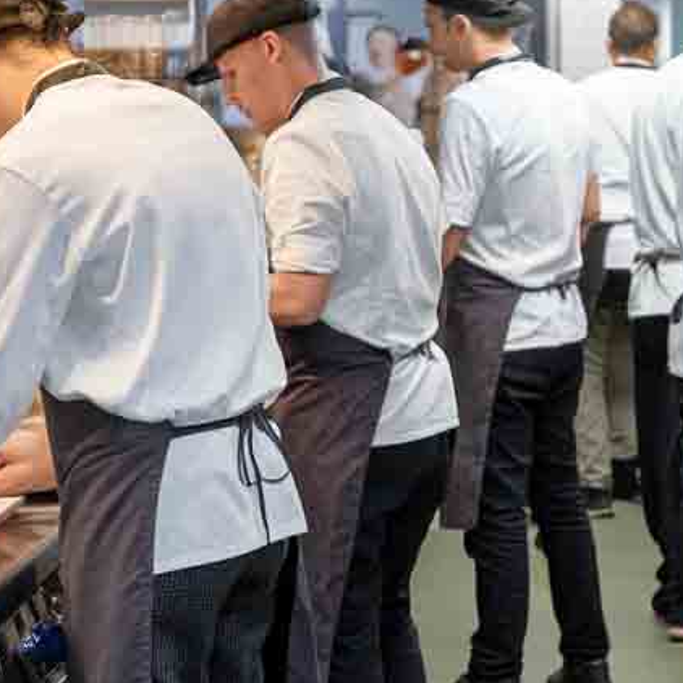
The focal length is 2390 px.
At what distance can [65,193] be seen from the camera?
3042mm

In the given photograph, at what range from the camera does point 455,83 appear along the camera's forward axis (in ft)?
33.1

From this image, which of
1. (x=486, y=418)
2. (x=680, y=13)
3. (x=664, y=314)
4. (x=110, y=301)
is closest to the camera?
(x=110, y=301)

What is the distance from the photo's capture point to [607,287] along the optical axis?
28.1 feet

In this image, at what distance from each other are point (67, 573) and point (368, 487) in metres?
1.27

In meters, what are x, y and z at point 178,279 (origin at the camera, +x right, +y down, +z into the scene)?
(-0.21, -0.08, 3.09)

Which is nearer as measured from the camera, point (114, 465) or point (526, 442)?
point (114, 465)

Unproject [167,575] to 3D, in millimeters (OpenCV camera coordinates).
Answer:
(-225, 304, 3133)

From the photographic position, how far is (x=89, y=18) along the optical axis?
8.99 meters

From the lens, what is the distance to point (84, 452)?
3.13m

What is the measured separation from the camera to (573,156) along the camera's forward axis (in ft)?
18.6

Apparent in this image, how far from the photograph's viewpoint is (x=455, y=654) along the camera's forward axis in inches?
256

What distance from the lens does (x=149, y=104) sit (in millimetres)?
3217

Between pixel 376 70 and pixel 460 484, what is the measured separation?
5.26 metres

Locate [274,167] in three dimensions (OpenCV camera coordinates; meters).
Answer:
(-0.12, -0.30, 4.21)

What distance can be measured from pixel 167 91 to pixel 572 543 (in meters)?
2.65

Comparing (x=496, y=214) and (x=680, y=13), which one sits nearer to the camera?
(x=496, y=214)

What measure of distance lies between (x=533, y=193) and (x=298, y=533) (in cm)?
237

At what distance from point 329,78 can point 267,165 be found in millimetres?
213

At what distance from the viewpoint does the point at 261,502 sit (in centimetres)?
323

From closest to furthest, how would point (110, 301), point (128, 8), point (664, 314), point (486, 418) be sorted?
point (110, 301), point (486, 418), point (664, 314), point (128, 8)

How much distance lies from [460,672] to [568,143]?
4.90 ft

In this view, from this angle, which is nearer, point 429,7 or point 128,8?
point 429,7
